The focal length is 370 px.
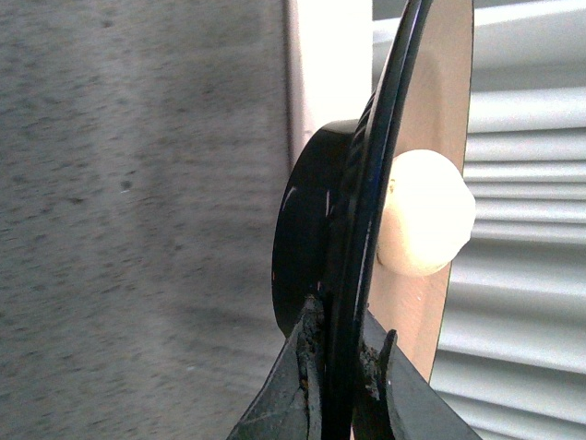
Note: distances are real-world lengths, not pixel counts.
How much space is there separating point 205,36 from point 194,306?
0.143m

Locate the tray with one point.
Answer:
[326, 62]

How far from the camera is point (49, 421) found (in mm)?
120

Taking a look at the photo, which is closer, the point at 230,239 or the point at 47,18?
the point at 47,18

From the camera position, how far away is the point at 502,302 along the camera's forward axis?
1.800ft

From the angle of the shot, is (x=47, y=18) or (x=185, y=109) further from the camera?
(x=185, y=109)

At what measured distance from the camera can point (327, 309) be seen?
82 mm

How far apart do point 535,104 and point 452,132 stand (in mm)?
345

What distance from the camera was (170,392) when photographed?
17.6cm

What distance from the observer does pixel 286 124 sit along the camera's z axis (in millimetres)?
298

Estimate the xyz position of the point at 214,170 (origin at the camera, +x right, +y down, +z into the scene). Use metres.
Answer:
(-0.044, -0.028, 0.205)

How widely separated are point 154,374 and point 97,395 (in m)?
0.031

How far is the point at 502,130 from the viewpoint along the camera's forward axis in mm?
486

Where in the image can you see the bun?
(424,212)

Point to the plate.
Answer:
(322, 237)

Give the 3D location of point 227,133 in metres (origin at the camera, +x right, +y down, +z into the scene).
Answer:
(-0.039, -0.051, 0.217)

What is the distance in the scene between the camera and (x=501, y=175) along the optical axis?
1.613 feet

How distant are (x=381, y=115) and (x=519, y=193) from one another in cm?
50.9

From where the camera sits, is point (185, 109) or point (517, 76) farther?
point (517, 76)

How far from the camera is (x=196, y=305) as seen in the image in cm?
19.4
